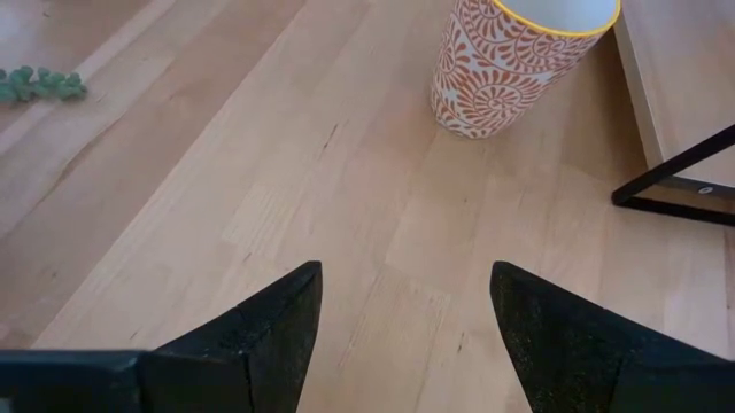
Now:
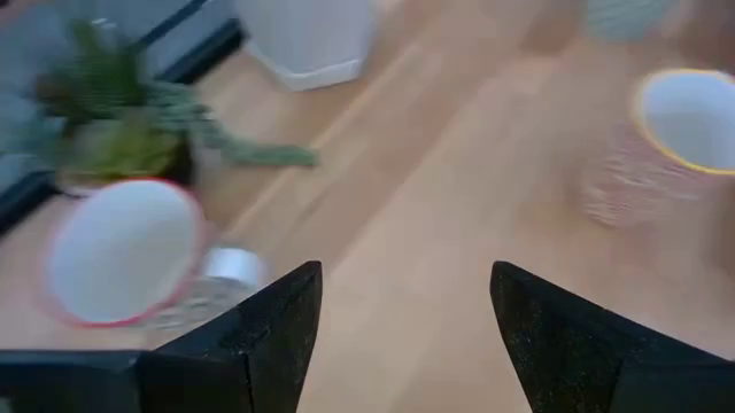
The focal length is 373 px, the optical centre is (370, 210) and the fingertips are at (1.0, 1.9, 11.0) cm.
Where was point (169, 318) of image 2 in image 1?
out of view
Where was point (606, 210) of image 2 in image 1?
[461, 114]
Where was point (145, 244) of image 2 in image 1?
out of view
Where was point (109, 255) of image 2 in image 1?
out of view
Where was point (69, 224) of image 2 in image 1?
out of view
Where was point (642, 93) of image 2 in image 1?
out of view
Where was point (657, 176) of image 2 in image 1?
[505, 51]
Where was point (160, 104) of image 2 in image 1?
out of view
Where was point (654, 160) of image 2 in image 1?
[498, 29]
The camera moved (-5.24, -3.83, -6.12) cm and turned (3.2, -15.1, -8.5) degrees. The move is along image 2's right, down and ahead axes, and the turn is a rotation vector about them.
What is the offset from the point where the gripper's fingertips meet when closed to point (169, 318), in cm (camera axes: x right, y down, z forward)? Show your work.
In image 1: out of view, so can't triangulate
Depth ≈ 18.7 cm
Right of the camera = (x − centre x) × depth ÷ focal length = (169 − 370) × 18.7 ÷ 373 = -10.1 cm
Down from the camera = (y − centre y) × depth ÷ focal length = (318 − 210) × 18.7 ÷ 373 = 5.4 cm
From the fingertips = (right, down, depth) − fingertips = (-10.1, 5.4, 18.7) − (1.0, 1.9, 11.0) = (-11.1, 3.5, 7.7) cm
Would closing now pinch that exact spot? no
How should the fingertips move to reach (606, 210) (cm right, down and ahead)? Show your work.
In image 1: (461, 114)
Lens distortion: small
With the camera's turn undone = (461, 114) rotated by (-3.2, 15.1, 8.5) degrees = (587, 150)
Shift in y = 150 − 210 = -60 px
Pixels from centre = 150 − 210 = -60 px
Depth = (focal length × move down − pixels from centre × move ahead) ÷ shift = (373 × (-3.83) − (-60) × (-6.12)) ÷ (-60) = (-1428.59 − 367.2) ÷ (-60) = -1795.79 ÷ (-60) = 29.9 cm
Right of the camera ≈ 19.1 cm
Down from the camera ≈ 0.0 cm
From the fingertips = (right, down, depth) − fingertips = (19.1, 0.0, 29.9) − (1.0, 1.9, 11.0) = (18.1, -1.9, 18.9) cm
Would closing now pinch that exact spot? no
